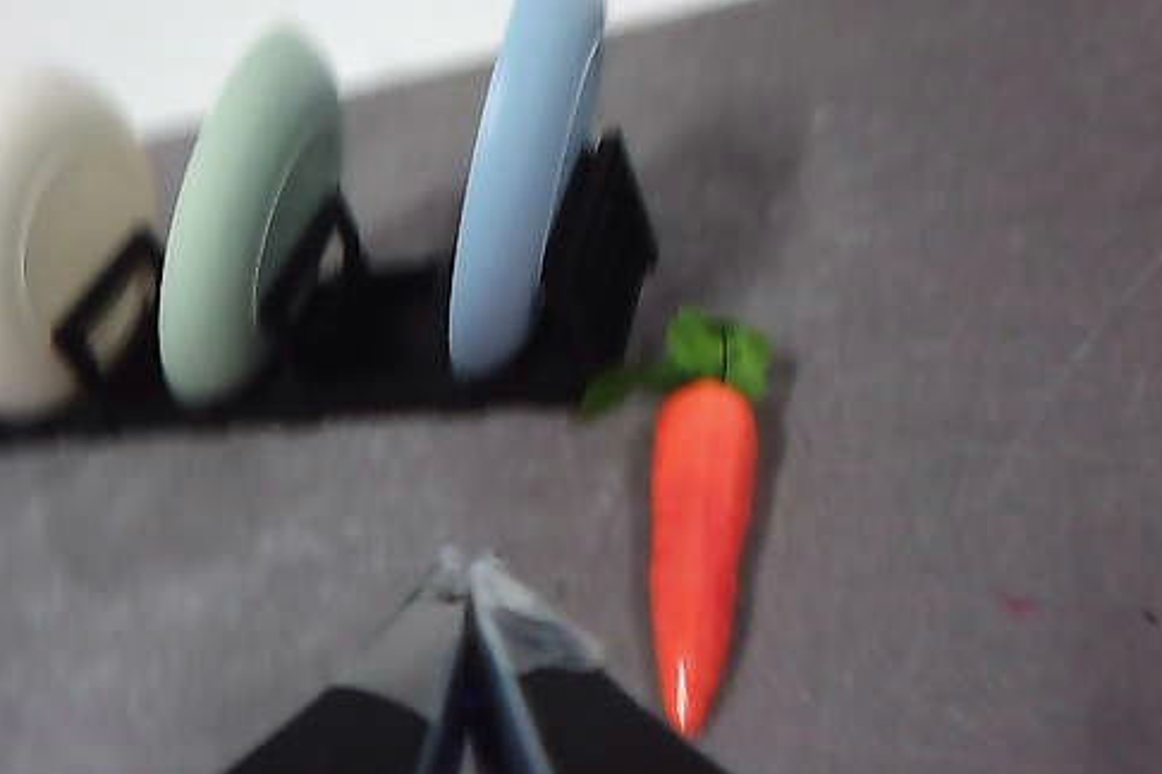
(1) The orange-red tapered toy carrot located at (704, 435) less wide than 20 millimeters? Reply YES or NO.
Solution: NO
